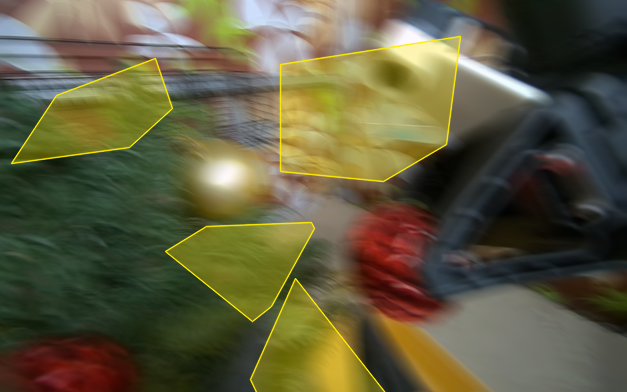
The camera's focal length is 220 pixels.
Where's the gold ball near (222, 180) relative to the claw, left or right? Should be left.
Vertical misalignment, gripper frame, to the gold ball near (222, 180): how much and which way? Move 3.1 cm up.
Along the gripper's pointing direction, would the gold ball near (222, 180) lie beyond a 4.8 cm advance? Yes.
